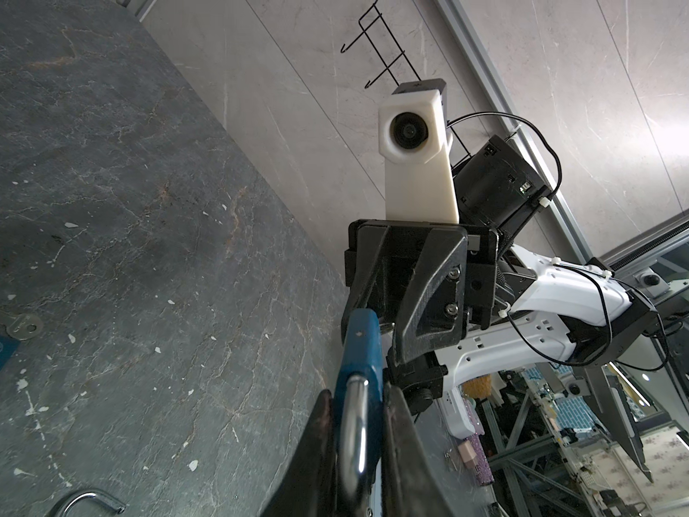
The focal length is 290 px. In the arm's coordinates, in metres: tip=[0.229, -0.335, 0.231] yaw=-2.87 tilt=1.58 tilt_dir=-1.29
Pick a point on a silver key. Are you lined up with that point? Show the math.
Silver key: at (23, 325)
Where the gripper would land if lowered vertically: (358, 412)
Offset right in the image: about -0.117 m
Offset up in the image: about 0.098 m
Image right, in the arm's axes = (cos(yaw), sin(yaw)) = (cos(-2.87), sin(-2.87)) = (-0.963, -0.268)
Image up, in the arm's axes = (-sin(yaw), cos(yaw)) = (0.268, -0.963)
Move = offset right * image right + offset up * image up = -0.117 * (-0.963, -0.268) + 0.098 * (0.268, -0.963) = (0.139, -0.063) m
New position = tip + move = (0.229, -0.335) + (0.139, -0.063) = (0.368, -0.398) m
Distance to move = sqrt(0.139^2 + (-0.063)^2) = 0.153 m
Lined up (within 0.02 m)? 0.153 >= 0.02, so no
